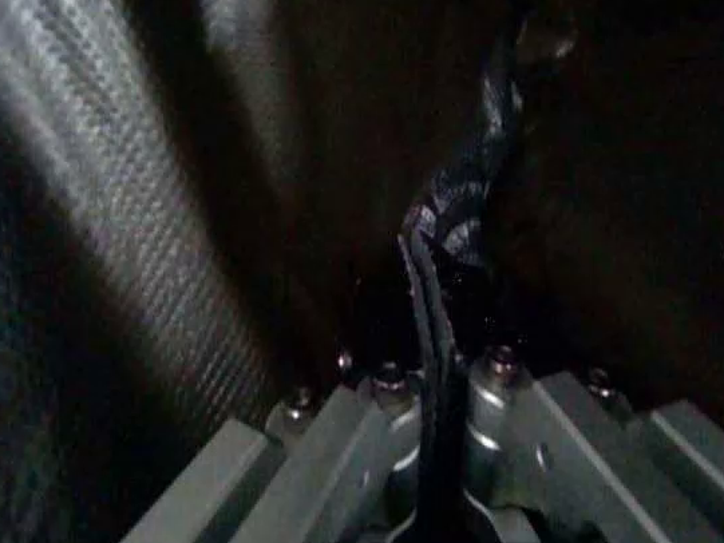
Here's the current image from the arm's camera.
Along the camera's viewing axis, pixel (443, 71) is 15.4 centimeters out.
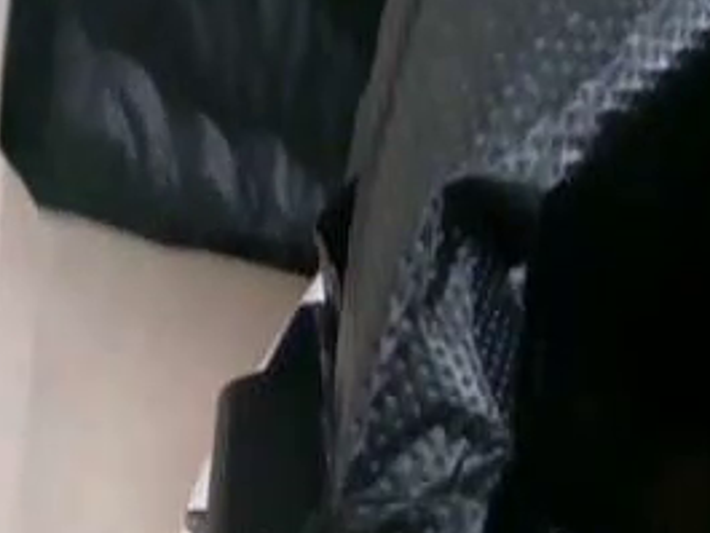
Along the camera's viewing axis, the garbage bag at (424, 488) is 9.2 centimeters out.
